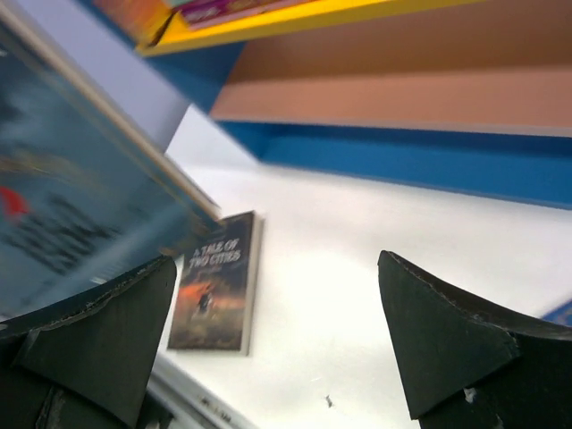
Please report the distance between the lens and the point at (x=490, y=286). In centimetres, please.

The depth of the point at (x=490, y=286) is 36.6 centimetres.

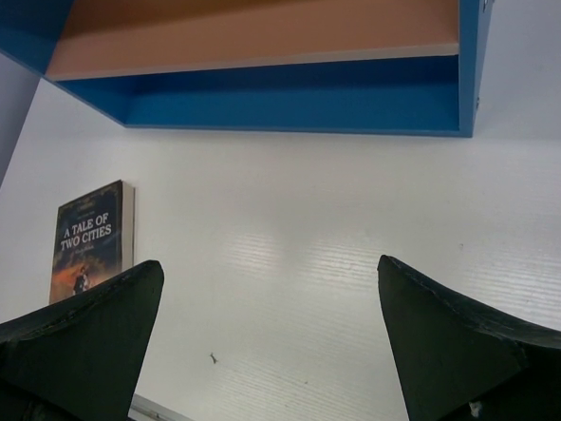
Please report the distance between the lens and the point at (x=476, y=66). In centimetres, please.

The depth of the point at (x=476, y=66) is 27.6 centimetres.

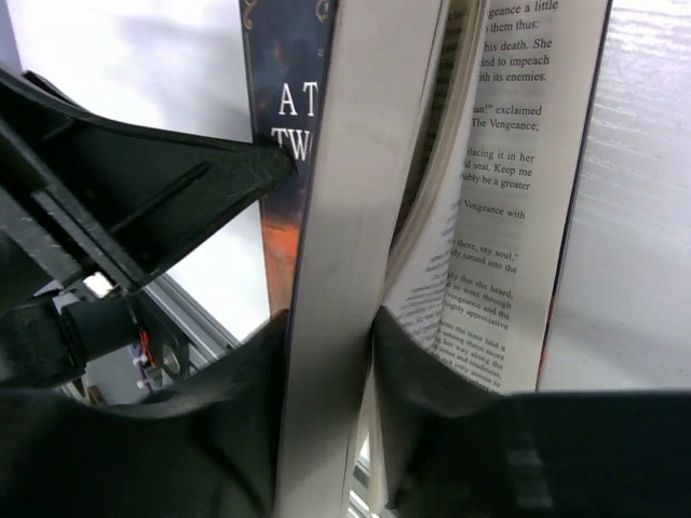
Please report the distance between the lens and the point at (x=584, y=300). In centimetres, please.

The depth of the point at (x=584, y=300) is 13.9 centimetres.

